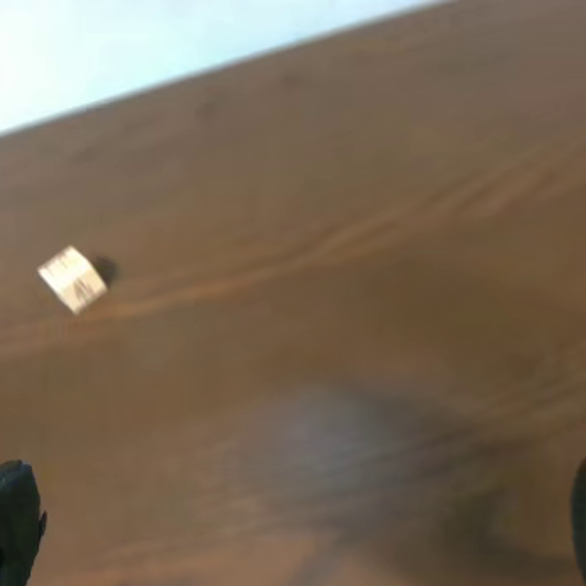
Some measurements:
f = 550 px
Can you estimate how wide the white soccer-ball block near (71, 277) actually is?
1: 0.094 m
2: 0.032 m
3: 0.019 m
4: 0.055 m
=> 2
